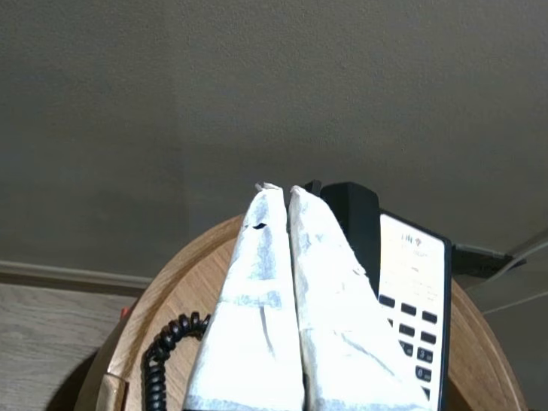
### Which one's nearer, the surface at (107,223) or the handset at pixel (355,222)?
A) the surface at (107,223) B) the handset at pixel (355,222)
B

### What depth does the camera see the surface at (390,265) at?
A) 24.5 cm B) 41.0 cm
B

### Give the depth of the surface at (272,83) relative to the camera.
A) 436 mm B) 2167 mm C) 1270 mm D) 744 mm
A

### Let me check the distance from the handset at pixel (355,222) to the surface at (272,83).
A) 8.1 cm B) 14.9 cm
B

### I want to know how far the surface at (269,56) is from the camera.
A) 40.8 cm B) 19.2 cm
A

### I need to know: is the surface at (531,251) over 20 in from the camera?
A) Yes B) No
A

